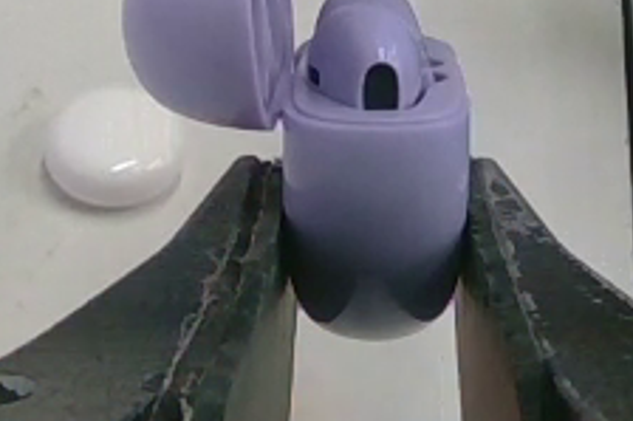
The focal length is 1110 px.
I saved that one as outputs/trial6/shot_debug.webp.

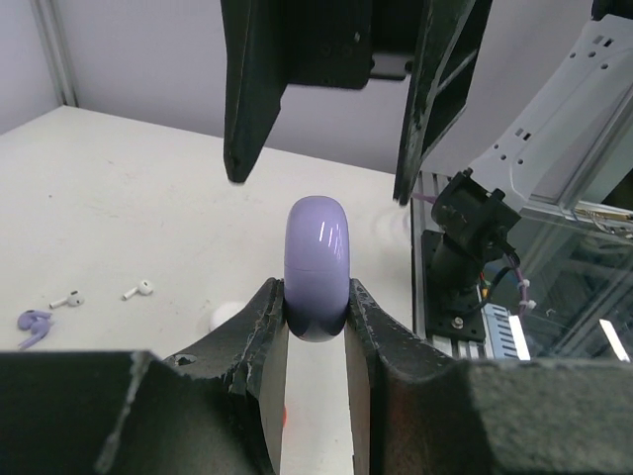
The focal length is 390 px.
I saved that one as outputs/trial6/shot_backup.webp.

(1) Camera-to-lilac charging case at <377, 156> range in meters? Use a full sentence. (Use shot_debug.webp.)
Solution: The image puts the lilac charging case at <377, 156> at a depth of 0.111 metres.
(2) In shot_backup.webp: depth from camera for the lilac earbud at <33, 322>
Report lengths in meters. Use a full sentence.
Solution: Looking through the camera, the lilac earbud at <33, 322> is about 0.376 metres away.
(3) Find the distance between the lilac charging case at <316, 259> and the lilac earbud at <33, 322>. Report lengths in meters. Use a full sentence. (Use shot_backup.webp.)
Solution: The real-world distance between the lilac charging case at <316, 259> and the lilac earbud at <33, 322> is approximately 0.390 metres.
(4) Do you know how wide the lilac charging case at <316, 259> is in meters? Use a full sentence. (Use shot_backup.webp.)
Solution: The real-world width of the lilac charging case at <316, 259> is close to 0.019 metres.
